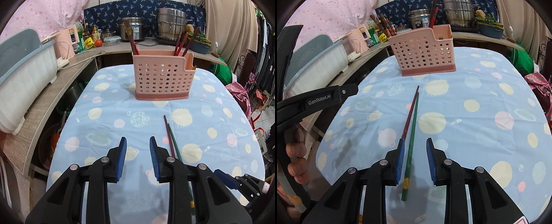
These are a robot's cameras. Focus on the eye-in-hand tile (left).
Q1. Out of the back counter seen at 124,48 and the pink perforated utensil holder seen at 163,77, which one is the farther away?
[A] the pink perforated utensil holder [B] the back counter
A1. B

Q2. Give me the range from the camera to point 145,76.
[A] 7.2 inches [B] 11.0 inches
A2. B

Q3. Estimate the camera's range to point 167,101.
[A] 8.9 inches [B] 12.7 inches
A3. B

